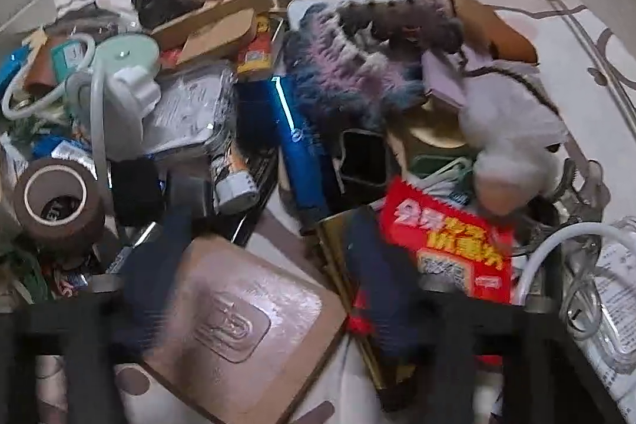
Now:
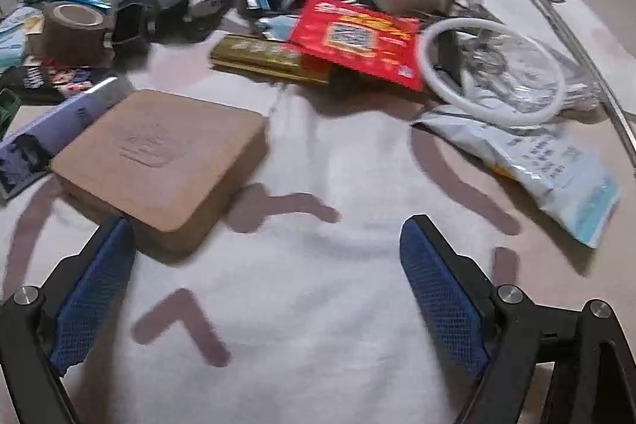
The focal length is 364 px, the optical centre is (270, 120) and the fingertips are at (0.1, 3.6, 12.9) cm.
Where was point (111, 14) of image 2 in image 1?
[107, 190]
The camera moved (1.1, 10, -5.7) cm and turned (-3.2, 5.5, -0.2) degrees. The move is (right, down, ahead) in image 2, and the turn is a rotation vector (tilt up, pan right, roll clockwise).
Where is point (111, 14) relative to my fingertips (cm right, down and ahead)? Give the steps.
In image 1: (107, 190)
Lens distortion: too large to triangulate
Depth ≈ 20.0 cm
Right of the camera ≈ -9.7 cm
Down from the camera ≈ -6.5 cm
Offset = (right, down, depth) - fingertips = (-9.7, -6.5, 20.0) - (0.1, 3.6, 12.9) = (-9.8, -10.1, 7.1) cm
Between the fingers? no
